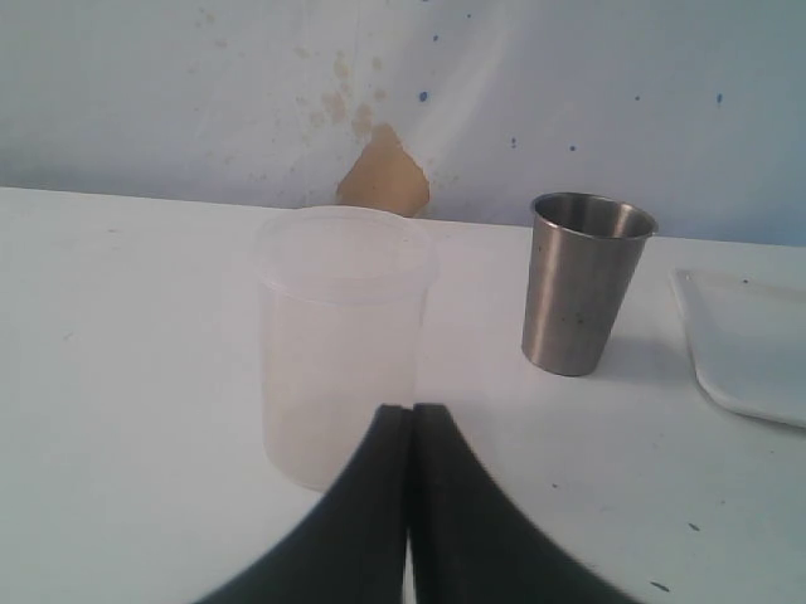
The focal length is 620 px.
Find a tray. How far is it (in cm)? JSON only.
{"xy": [749, 354], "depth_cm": 51.4}
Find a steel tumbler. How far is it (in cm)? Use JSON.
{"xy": [584, 283], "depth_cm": 42.5}
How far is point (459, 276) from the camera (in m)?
0.623
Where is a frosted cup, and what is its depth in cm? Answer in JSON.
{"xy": [343, 340], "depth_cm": 29.1}
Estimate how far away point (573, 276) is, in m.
0.424
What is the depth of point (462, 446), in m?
0.096
